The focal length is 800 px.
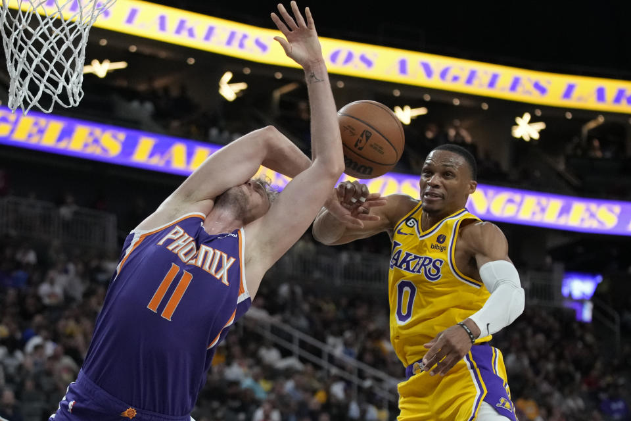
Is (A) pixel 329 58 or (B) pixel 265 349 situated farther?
(A) pixel 329 58

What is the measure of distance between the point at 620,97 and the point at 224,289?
21.9 m

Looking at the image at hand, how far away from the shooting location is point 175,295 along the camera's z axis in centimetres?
302

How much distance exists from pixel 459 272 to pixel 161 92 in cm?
1665

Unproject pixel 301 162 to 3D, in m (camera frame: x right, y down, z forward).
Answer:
(-0.06, -0.22, 3.68)

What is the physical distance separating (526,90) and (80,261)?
13801mm

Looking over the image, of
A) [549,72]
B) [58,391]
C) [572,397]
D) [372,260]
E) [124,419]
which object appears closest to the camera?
[124,419]

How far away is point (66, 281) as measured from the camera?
12.5 m

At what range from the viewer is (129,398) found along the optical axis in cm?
297

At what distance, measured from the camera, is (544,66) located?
22547 mm

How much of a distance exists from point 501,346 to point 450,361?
14.1 meters

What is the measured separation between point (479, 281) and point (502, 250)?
0.97 ft

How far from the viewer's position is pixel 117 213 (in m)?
19.3

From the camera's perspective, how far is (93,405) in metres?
2.97

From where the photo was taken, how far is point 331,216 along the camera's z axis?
478 cm

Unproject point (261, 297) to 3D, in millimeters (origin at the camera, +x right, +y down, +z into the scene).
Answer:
(-985, 1583, 14602)

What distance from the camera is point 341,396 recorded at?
12.2 m

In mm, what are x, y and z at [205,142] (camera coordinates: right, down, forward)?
(-2368, -1463, 17281)

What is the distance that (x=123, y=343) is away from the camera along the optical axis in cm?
299

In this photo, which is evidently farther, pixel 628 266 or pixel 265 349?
pixel 628 266

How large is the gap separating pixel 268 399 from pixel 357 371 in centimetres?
293

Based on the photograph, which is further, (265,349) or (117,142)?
(117,142)

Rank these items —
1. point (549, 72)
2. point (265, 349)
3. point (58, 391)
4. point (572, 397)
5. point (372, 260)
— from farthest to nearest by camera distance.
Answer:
point (549, 72) > point (372, 260) > point (572, 397) > point (265, 349) > point (58, 391)
